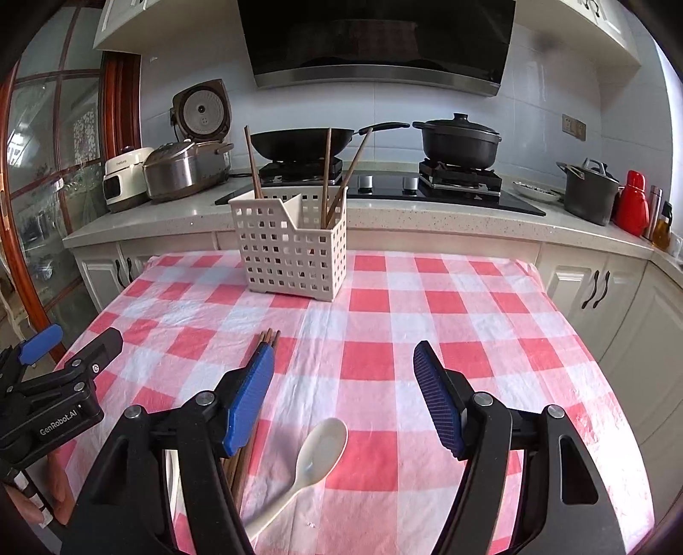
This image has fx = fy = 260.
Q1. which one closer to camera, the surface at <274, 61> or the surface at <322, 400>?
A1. the surface at <322, 400>

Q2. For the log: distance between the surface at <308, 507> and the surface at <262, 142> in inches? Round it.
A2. 29 inches

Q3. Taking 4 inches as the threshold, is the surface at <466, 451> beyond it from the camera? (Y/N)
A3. N

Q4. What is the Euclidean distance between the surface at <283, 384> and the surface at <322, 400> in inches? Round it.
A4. 2 inches

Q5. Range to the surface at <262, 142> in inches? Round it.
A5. 24 inches

